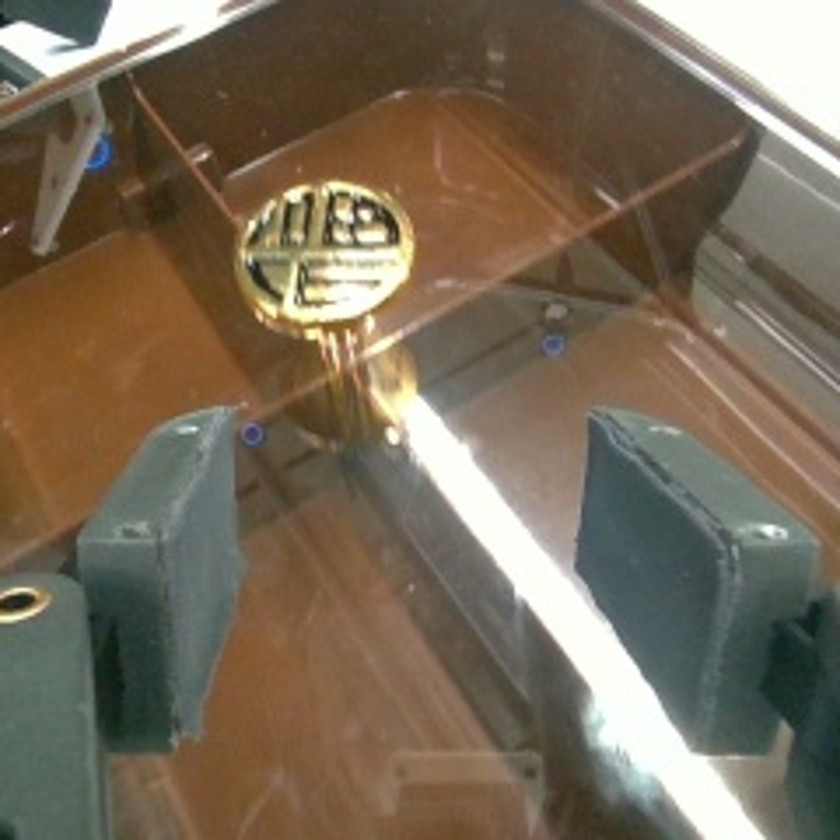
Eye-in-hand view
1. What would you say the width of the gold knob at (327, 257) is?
3.2 centimeters
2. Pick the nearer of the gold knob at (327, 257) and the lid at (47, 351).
The gold knob
